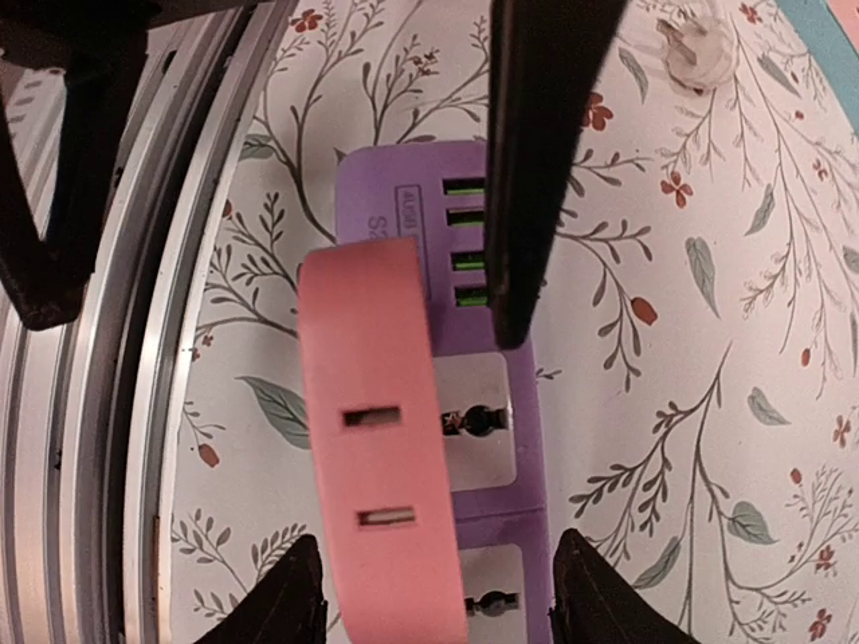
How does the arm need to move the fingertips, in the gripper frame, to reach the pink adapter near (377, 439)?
Left 0.8 centimetres, up 5.2 centimetres, back 2.0 centimetres.
